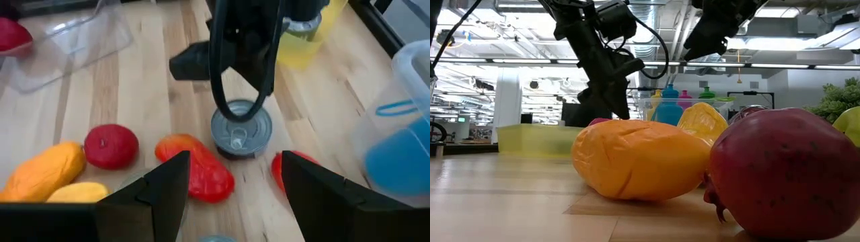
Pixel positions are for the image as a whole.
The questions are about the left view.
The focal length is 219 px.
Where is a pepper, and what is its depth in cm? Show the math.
Position in the image: (198, 170)
Endpoints: (165, 137), (225, 199)
Span in the image = √((225 − 165)² + (199 − 137)²) = 86 px
True span ≈ 10.9 cm
Depth = focal length × true span / span in the image = 219 × 10.9 / 86 = 27.8 cm
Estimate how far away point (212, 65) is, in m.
0.16
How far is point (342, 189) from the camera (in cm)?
6.6
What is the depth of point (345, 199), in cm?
6.0
